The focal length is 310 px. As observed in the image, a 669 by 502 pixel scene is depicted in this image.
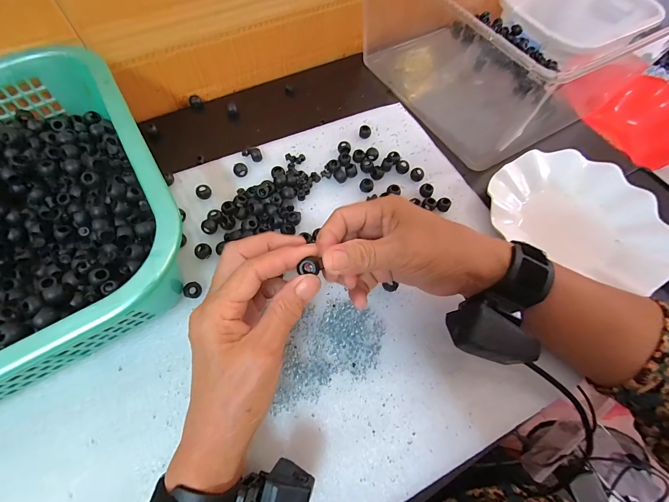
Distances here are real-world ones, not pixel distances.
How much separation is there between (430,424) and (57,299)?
30.5 centimetres

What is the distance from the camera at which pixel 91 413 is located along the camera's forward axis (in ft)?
0.828

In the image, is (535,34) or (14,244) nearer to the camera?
(14,244)

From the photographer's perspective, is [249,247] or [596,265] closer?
[249,247]

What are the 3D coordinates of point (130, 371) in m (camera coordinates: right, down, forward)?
(-0.173, 0.102, 0.267)

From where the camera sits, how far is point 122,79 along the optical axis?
36.2cm

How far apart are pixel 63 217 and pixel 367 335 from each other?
0.305 m

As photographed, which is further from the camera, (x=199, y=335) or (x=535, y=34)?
(x=535, y=34)

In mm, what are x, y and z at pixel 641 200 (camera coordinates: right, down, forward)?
(349, -57, 357)

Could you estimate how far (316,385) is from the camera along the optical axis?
26.4 centimetres

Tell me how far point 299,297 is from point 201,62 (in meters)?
0.360

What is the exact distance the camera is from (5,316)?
0.722 feet

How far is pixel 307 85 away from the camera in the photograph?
1.519 ft

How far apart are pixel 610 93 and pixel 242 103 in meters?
0.651

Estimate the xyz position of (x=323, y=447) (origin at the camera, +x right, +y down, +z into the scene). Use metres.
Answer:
(-0.009, 0.156, 0.248)

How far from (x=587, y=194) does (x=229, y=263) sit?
415mm

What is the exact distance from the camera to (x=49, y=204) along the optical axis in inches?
11.66

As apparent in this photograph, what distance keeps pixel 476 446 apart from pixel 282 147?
14.20 inches

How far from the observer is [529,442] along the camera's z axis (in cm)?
66.6

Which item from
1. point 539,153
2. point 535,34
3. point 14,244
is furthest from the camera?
point 535,34

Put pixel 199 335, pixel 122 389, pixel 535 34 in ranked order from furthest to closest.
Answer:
pixel 535 34 → pixel 122 389 → pixel 199 335

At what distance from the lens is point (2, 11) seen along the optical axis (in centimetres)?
27.8

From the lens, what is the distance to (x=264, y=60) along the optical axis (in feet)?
1.429
